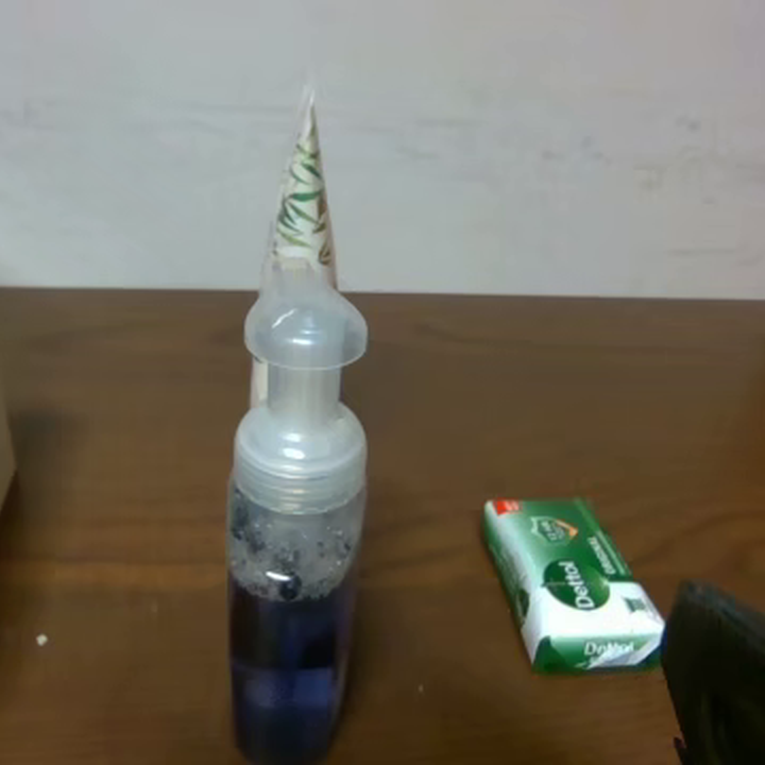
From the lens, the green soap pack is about 281 mm away.
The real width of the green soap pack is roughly 54 mm.
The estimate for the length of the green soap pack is 84 mm.
